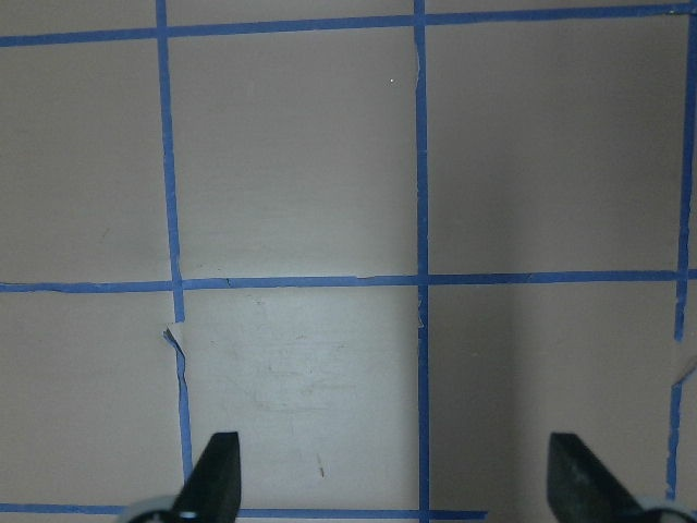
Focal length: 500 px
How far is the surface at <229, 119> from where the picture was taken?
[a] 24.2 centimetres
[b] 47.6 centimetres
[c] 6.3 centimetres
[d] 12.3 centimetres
[b]

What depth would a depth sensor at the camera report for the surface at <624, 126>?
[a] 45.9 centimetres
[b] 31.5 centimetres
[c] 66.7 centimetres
[a]

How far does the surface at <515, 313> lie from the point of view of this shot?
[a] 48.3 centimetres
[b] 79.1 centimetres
[a]

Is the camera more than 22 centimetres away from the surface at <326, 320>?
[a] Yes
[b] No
[a]

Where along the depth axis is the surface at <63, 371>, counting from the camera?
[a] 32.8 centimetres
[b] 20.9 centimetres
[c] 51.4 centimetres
[c]

